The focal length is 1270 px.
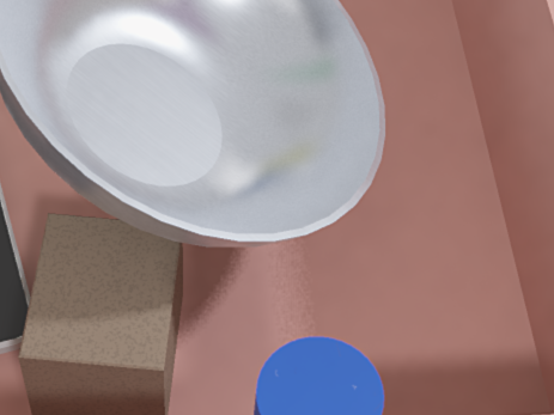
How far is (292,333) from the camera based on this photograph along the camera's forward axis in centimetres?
56.5

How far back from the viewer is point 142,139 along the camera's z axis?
54.4 cm

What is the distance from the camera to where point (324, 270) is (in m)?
0.583

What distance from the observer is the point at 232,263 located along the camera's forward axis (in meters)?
0.582

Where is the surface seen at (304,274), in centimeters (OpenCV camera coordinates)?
(1.2, 3.0, 58.2)

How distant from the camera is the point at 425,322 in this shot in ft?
1.876

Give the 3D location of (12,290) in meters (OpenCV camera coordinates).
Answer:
(-0.116, 0.036, 0.559)

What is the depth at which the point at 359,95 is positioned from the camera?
1.855 ft

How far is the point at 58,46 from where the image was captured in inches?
21.43

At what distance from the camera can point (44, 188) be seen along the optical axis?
599mm

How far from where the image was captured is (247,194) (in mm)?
549
